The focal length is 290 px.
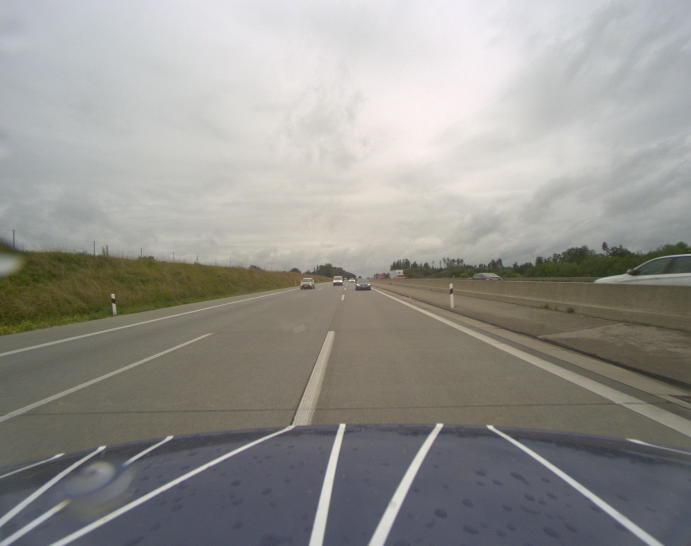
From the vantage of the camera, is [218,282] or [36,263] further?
[218,282]

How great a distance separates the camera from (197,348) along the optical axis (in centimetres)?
721

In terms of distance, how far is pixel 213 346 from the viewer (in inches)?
289

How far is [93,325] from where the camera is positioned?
1147 centimetres

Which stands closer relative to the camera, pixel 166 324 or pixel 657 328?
pixel 657 328

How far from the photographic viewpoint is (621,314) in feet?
23.1

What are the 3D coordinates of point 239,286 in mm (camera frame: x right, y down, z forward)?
(-14631, 1907, 39184)

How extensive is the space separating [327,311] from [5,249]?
18.6 m

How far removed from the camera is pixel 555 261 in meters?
66.8

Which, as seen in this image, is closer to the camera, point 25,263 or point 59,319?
point 59,319

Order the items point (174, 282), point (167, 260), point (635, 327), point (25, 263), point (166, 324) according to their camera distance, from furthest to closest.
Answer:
point (167, 260)
point (174, 282)
point (25, 263)
point (166, 324)
point (635, 327)

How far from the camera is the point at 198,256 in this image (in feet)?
122

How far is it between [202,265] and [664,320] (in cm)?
3906

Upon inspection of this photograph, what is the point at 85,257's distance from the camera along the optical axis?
811 inches

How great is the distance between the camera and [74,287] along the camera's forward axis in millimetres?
16563

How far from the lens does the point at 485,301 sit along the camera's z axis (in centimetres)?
1389

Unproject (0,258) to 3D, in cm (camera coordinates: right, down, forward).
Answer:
(-1842, -76, 1516)

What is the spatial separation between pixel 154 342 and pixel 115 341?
1481mm

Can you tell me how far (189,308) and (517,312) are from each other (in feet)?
56.0

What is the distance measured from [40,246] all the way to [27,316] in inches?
298

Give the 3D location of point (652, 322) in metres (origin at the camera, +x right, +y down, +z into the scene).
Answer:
(6.63, 1.08, 6.27)

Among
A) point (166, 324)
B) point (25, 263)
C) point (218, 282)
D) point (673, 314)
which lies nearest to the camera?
point (673, 314)

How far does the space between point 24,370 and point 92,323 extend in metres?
7.91
